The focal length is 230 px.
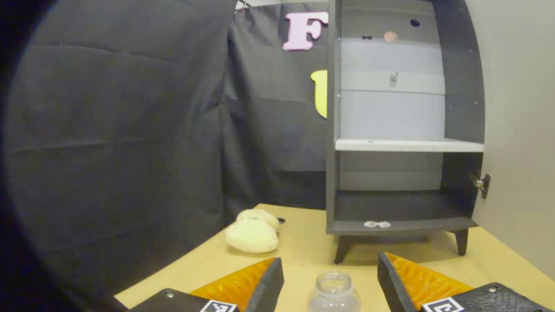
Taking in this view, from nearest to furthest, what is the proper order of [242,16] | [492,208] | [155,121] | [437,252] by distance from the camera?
[492,208] → [437,252] → [155,121] → [242,16]

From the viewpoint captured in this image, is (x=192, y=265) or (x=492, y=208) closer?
(x=492, y=208)

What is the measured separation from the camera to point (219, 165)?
0.353 metres

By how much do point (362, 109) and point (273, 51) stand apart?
0.247 m

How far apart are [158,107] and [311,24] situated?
31.0 centimetres

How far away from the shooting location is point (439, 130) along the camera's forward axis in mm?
170

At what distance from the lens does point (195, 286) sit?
0.120 m

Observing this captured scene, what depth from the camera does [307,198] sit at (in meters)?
0.342

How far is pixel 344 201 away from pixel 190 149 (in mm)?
241

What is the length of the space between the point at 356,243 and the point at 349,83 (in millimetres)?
168

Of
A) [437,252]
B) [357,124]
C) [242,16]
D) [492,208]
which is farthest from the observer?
[242,16]

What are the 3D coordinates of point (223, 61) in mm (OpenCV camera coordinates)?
(-105, -187, 360)

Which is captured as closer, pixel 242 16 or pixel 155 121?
pixel 155 121

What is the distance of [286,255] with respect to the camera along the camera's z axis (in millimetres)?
163

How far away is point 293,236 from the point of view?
0.194 metres

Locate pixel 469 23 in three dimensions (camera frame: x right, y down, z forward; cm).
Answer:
(13.7, -11.5, 8.9)

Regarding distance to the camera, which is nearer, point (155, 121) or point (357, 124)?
point (357, 124)

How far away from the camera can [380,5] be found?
0.557ft

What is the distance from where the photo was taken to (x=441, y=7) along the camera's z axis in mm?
127

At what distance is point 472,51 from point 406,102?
0.286 ft

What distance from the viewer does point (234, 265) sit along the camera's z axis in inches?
5.85

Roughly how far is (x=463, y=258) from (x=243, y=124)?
0.347 meters

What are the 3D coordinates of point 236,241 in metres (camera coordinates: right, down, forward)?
(-0.036, 0.077, 0.163)
